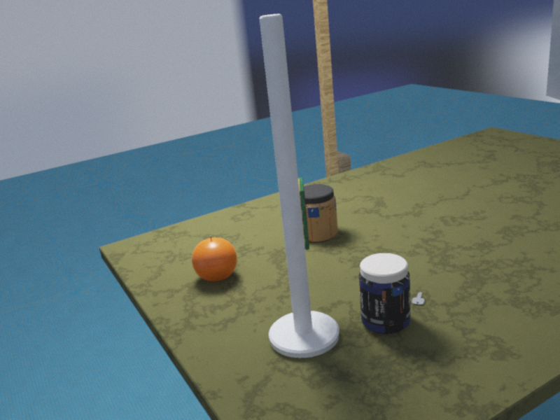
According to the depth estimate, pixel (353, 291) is 0.94 m from the camera.
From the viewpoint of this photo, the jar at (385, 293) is 0.78 m away.
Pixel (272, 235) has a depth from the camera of 1.18 m.
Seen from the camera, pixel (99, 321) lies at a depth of 2.51 m.
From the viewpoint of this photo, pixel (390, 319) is 0.80 m away.
